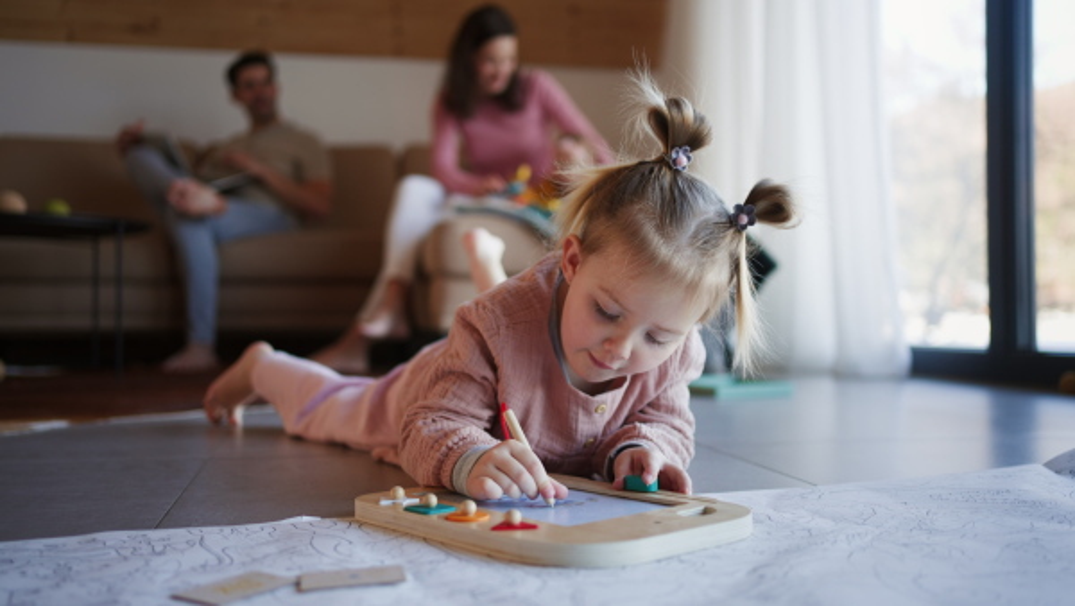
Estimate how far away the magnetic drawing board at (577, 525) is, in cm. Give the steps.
Endpoints: (356, 520), (753, 520)
Real span ≈ 32.3 cm
Span in pixels = 753 - 356 = 397 px
Focal length ≈ 990 px
Depth = focal length * real span / span in pixels = 990 * 32.3 / 397 = 80.5 cm
